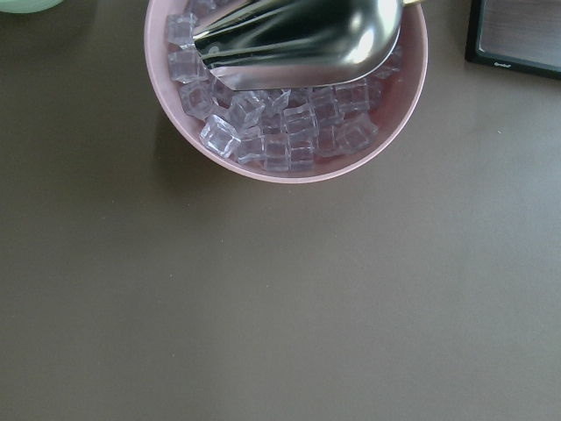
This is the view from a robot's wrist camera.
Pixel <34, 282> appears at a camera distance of 35.1 cm.
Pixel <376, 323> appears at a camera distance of 37.3 cm.
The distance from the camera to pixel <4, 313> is 34.7 cm.
